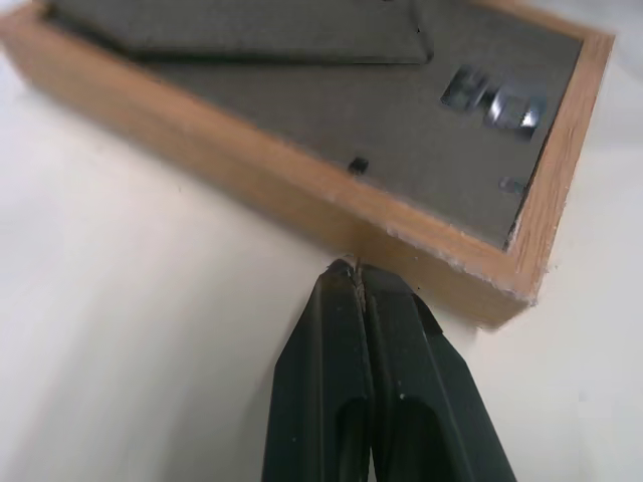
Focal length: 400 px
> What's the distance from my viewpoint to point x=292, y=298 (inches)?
~4.2 inches
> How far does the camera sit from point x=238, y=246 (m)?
~0.115 metres
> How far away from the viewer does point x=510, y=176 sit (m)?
~0.100 metres
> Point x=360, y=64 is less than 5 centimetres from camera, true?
No
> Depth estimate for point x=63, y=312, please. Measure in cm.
~10.3 centimetres
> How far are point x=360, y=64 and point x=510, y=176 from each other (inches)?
~2.1 inches
